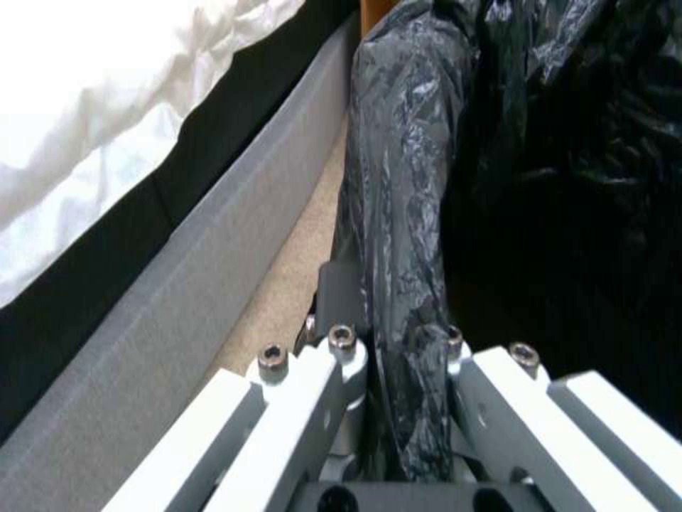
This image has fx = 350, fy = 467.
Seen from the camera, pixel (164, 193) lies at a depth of 18.6 in.
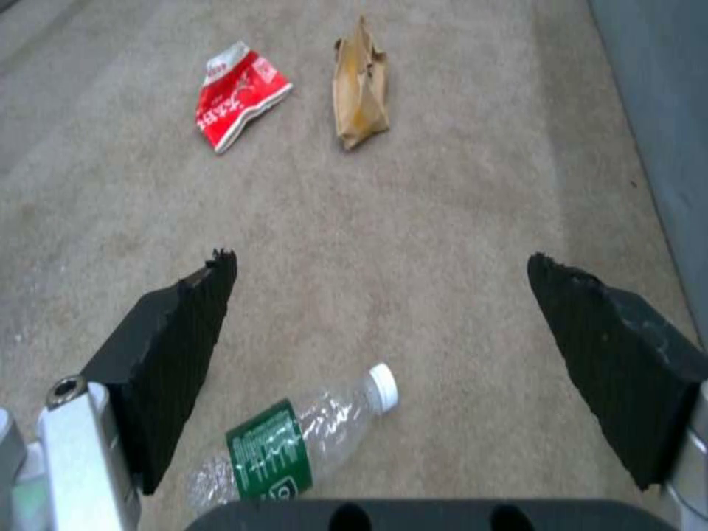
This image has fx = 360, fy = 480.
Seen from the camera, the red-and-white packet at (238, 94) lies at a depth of 22.7 in.
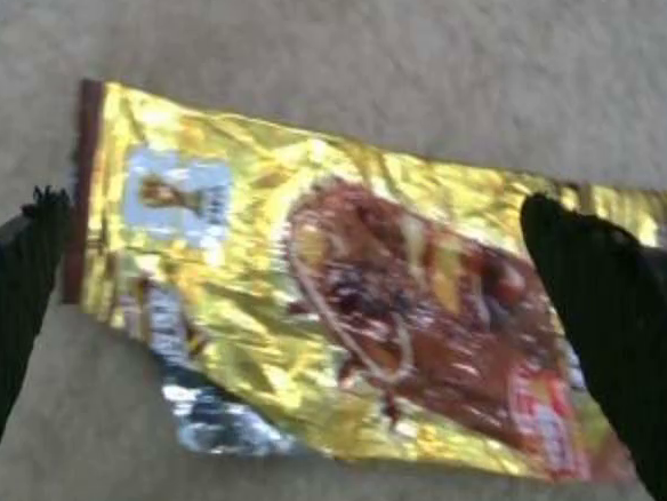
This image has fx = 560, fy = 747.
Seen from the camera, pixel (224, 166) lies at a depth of 6.3 in.
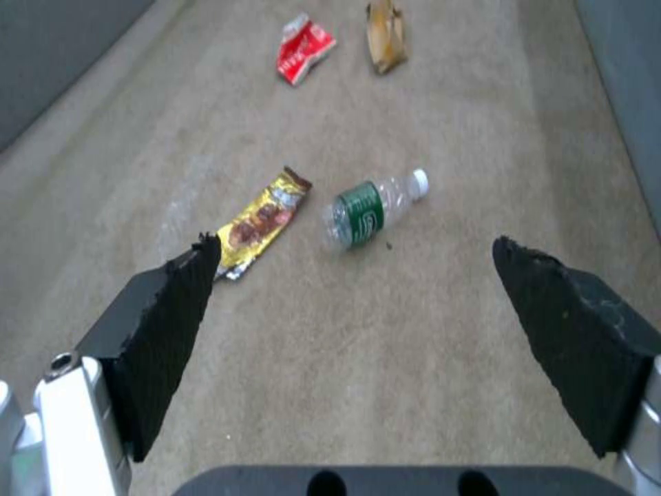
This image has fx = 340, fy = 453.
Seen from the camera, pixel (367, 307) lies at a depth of 17.9 in.
